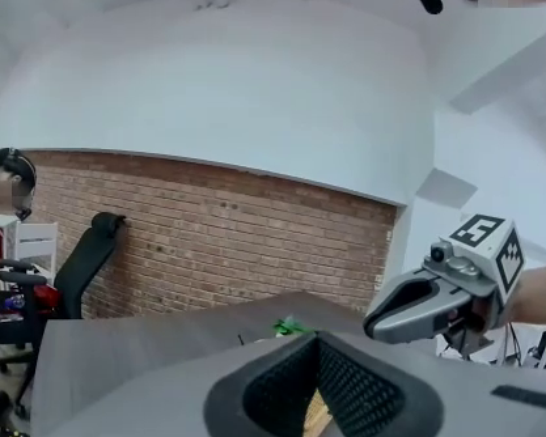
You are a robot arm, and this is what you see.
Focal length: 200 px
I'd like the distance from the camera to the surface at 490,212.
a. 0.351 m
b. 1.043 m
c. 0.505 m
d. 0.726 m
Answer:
b. 1.043 m
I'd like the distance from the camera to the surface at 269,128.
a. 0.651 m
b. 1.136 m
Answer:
b. 1.136 m
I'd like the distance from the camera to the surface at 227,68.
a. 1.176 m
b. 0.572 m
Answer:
a. 1.176 m
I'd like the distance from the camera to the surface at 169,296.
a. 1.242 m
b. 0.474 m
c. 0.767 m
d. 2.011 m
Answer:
a. 1.242 m
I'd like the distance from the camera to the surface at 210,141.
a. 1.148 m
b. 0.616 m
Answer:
a. 1.148 m
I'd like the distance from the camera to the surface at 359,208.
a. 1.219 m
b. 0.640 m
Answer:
a. 1.219 m
